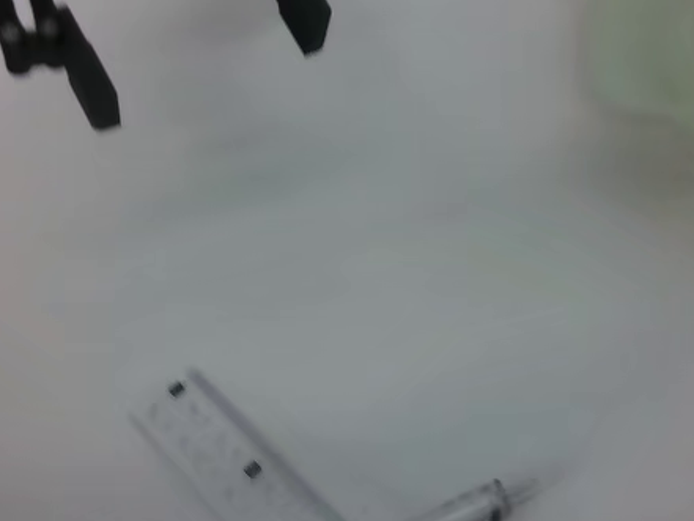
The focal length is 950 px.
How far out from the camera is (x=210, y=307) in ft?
1.236

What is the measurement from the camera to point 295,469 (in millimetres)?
330

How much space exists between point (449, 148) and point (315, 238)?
0.224 feet

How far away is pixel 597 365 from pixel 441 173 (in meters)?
0.107

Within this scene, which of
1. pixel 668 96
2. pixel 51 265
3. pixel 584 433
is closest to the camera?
pixel 584 433

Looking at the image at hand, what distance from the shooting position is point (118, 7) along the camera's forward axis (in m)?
0.494

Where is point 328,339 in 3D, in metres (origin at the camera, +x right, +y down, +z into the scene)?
(-0.007, 0.030, 0.357)

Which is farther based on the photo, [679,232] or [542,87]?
[542,87]

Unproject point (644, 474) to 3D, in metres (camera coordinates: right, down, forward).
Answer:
(0.096, 0.069, 0.306)

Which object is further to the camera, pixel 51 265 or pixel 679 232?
pixel 51 265

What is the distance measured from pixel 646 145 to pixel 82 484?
0.250 metres

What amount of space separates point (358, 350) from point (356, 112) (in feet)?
0.392

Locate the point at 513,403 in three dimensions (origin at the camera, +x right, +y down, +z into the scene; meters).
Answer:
(0.058, 0.050, 0.328)

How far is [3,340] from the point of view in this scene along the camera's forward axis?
38.7 cm

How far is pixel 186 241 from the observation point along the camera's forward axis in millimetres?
398

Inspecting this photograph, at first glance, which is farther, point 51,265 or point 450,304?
point 51,265

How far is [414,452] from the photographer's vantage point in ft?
1.067

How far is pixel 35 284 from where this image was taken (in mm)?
401

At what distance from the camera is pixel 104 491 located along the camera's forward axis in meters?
0.340

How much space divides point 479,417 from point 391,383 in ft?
0.114

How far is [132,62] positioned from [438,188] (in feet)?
0.572

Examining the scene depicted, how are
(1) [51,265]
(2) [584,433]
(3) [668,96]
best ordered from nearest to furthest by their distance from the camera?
(2) [584,433] < (3) [668,96] < (1) [51,265]

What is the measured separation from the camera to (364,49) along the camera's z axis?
17.40 inches
